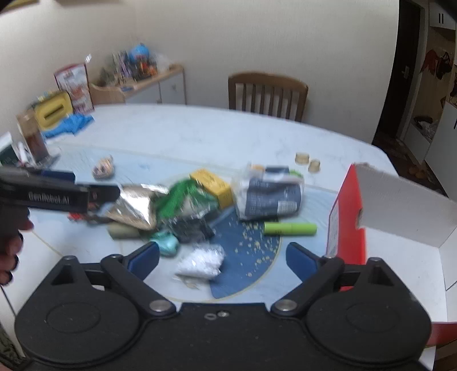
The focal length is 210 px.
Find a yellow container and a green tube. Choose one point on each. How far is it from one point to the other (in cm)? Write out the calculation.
Yellow container: pixel (219, 188), depth ≈ 32.9 cm
Green tube: pixel (272, 228), depth ≈ 29.4 cm
Offset in the image plane ≈ 9.4 cm
Depth offset = 32.9 − 29.4 = 3.5 cm
Total distance = √(offset in the image plane² + depth offset²) = √(9.4² + 3.5²) = 10.0 cm
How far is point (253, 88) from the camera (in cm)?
111.4
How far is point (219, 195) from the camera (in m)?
0.323
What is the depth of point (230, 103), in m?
1.168
